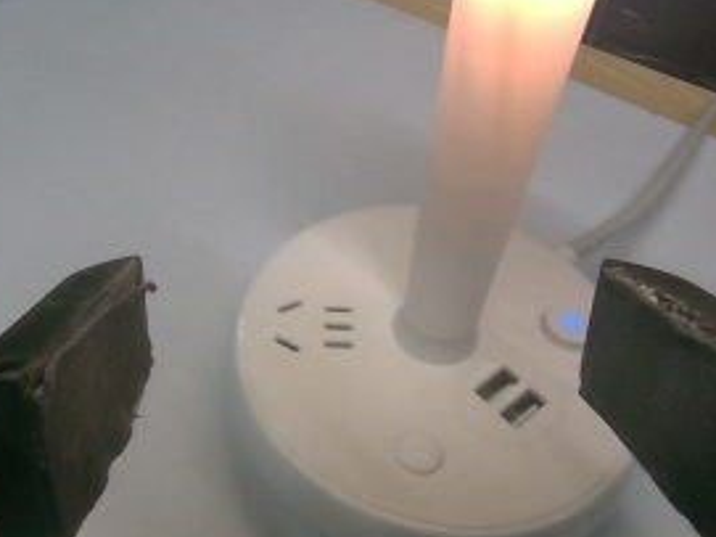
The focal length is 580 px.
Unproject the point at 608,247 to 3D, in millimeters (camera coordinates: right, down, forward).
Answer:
(102, -9, 244)

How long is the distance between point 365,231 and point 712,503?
132mm

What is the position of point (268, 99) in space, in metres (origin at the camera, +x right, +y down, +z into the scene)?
(-0.048, -0.091, 0.303)

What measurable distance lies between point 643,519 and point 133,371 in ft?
0.483

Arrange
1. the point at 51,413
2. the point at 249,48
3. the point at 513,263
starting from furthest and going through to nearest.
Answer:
the point at 249,48, the point at 513,263, the point at 51,413

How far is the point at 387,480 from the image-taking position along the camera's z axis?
136mm

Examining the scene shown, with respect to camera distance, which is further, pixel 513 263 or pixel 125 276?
pixel 513 263

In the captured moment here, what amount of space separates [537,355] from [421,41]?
0.262 metres

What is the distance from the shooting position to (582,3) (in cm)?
9.6

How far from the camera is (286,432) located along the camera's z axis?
0.465 ft

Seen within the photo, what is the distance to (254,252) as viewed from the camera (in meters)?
0.224

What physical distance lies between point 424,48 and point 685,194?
171mm

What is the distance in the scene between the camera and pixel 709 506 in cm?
7.6

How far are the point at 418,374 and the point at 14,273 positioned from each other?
6.11 inches

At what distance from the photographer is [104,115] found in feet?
0.922

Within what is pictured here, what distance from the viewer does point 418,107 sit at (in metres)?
0.309

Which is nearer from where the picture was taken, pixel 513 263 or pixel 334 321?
pixel 334 321

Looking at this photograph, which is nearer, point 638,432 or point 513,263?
point 638,432

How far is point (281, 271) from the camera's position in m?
0.179

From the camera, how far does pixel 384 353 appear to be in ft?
0.525

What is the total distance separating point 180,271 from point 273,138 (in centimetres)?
9.5

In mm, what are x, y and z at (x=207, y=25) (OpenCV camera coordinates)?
(-97, -157, 359)

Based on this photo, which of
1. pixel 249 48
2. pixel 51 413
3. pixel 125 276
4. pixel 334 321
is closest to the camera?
pixel 51 413
